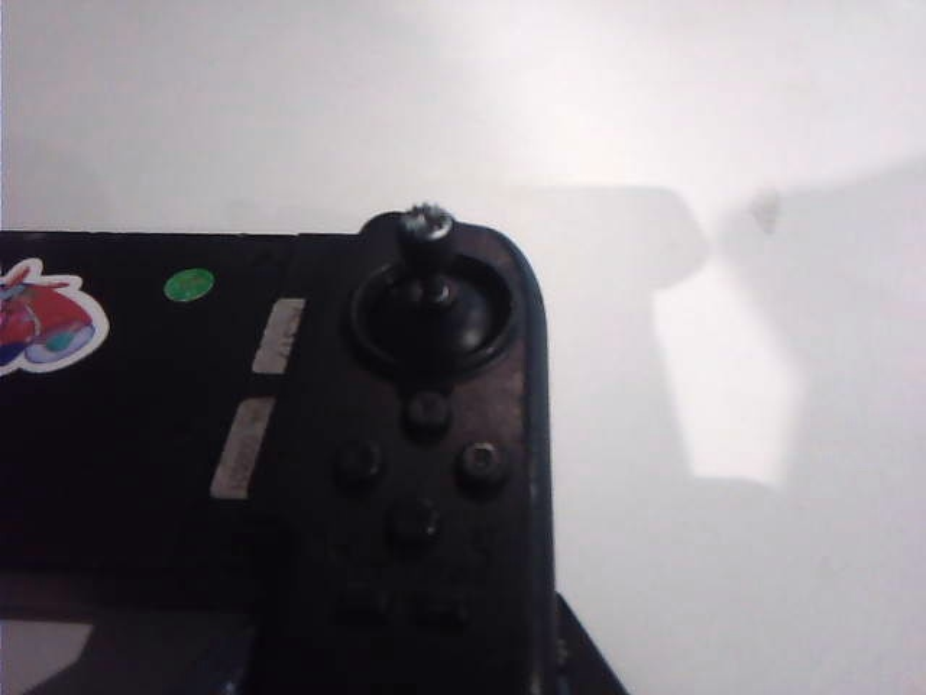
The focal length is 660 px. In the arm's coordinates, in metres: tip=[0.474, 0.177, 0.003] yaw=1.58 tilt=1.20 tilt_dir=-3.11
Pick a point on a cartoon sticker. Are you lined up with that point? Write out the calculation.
Cartoon sticker: pixel (52, 325)
Where the gripper would land if lowered vertically: (409, 601)
Offset right in the image ≈ -0.077 m
Offset up in the image ≈ 0.054 m
Image right, in the arm's axes = (cos(yaw), sin(yaw)) = (cos(1.58), sin(1.58)) = (-0.009, 1.000)
Image up, in the arm's axes = (-sin(yaw), cos(yaw)) = (-1.000, -0.009)
Move = offset right × image right + offset up × image up = -0.077 × (-0.009, 1.000) + 0.054 × (-1.000, -0.009) = (-0.053, -0.077) m
Target = tip + move = (0.474, 0.177) + (-0.053, -0.077) = (0.421, 0.100) m
Length of the move = √((-0.053)² + (-0.077)²) = 0.093 m
Lined up (within 0.02 m)? 0.093 ≥ 0.02, so no
